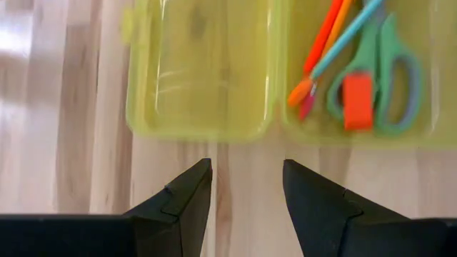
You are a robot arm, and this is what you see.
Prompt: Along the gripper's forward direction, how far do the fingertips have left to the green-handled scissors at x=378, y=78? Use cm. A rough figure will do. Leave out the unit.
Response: 10

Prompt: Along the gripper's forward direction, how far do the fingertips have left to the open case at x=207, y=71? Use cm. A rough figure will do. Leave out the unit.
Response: 14

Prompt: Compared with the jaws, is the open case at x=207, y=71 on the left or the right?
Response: left

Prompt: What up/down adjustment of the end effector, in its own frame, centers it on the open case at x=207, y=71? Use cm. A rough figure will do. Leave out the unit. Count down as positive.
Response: -3

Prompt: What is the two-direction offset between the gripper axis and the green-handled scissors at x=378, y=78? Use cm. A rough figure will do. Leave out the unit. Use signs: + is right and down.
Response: +11, -3

